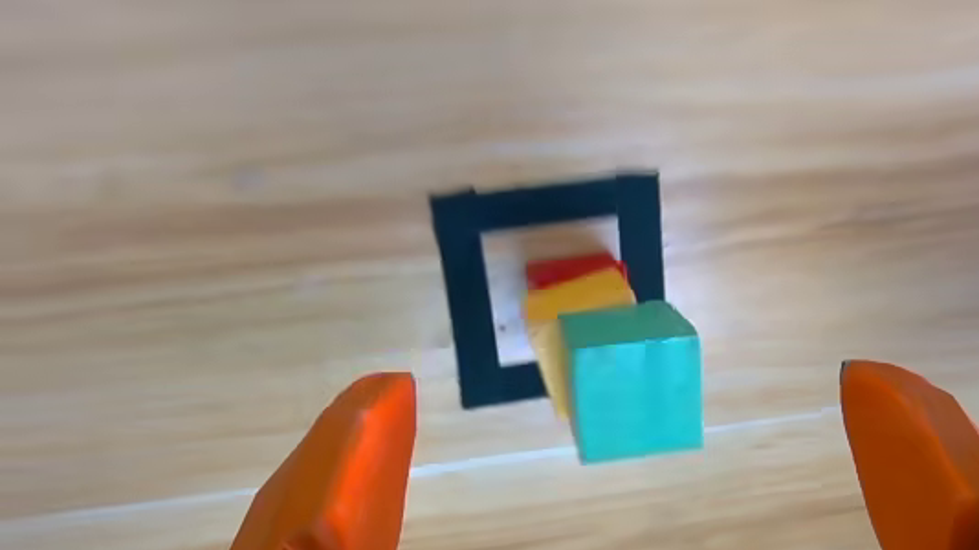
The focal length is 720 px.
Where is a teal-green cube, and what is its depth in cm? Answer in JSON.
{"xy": [633, 356], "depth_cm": 22.3}
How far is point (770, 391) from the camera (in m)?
0.366
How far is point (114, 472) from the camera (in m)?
0.338
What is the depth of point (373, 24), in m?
0.292
